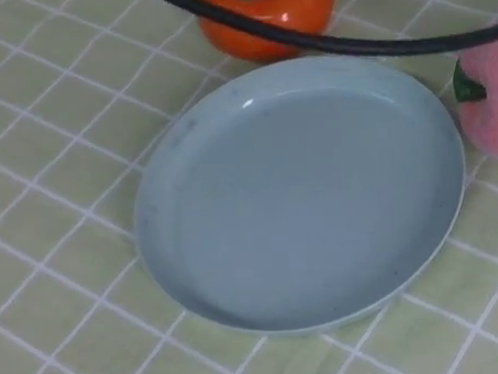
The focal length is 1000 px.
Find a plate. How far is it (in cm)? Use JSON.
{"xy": [301, 189], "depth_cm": 57.1}
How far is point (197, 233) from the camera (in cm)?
56.3
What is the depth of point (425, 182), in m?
0.559
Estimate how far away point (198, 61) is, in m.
0.661
